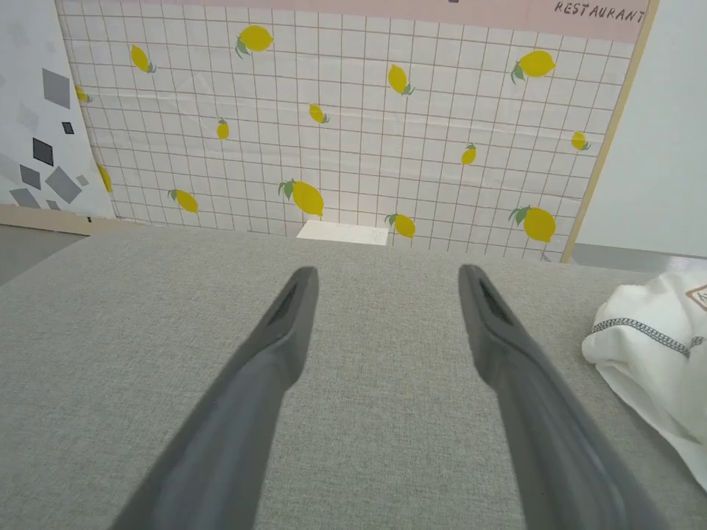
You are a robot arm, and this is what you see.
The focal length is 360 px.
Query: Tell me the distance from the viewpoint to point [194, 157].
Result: Maybe 94.2 centimetres.
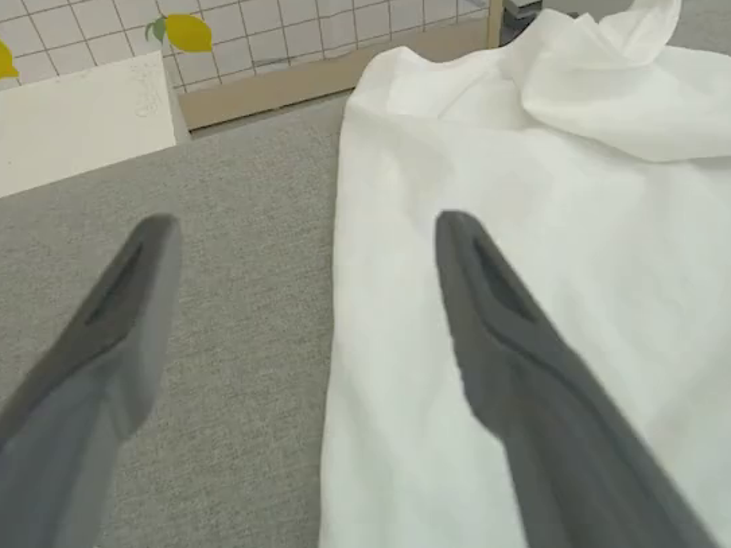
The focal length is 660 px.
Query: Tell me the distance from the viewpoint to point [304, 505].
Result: Maybe 23.4 centimetres.
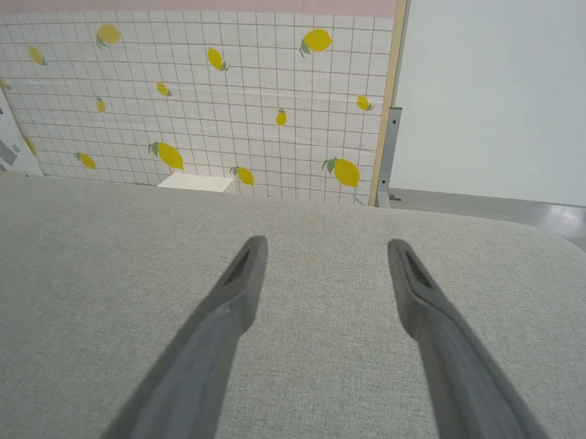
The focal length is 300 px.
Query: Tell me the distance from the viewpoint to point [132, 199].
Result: Maybe 46.3 centimetres.
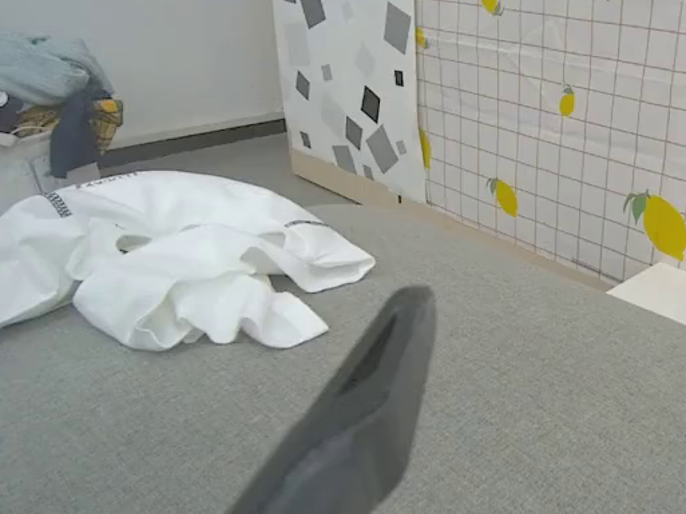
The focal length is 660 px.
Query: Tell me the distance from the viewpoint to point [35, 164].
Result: Maybe 146.6 centimetres.
